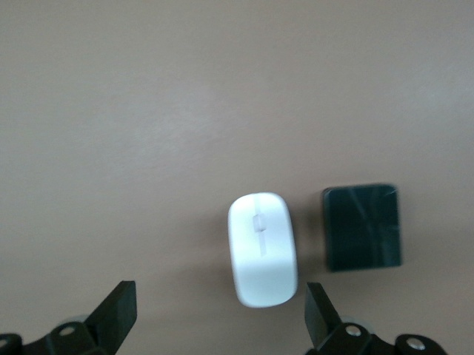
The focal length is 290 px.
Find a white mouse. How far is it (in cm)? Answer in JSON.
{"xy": [261, 231], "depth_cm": 27.4}
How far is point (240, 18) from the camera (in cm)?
28.5
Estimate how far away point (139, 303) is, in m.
0.29
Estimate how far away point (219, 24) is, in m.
0.28
